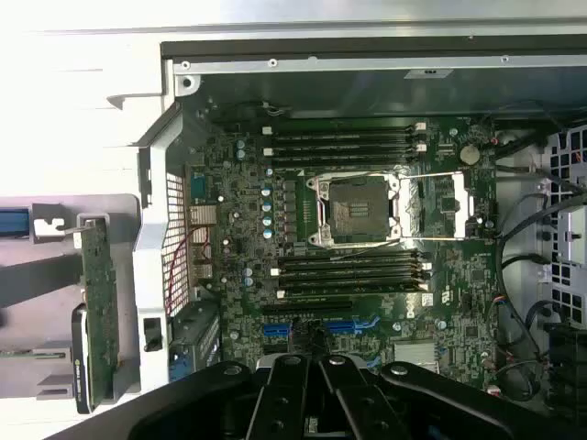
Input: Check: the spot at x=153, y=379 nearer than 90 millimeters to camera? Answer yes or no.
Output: No
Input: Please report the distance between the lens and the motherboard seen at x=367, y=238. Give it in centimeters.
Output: That's 36.1 centimeters.
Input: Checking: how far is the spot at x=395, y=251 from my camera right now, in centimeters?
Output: Its depth is about 36.2 centimeters.
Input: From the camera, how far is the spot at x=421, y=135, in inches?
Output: Looks like 13.6 inches.
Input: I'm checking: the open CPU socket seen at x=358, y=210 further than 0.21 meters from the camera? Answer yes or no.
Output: Yes
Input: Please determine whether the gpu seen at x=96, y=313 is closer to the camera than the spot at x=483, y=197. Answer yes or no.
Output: Yes
